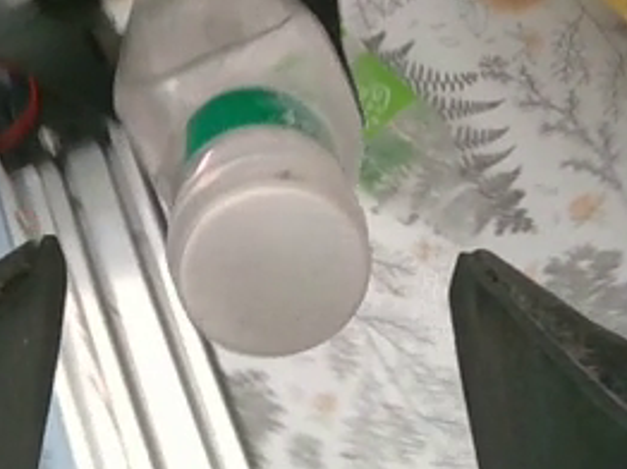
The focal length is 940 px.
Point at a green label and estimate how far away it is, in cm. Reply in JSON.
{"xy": [233, 111], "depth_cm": 21.4}
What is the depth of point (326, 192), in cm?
18.1
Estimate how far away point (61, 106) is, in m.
0.60
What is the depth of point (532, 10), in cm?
57.5
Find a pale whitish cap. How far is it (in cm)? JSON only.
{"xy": [266, 238], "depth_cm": 18.0}
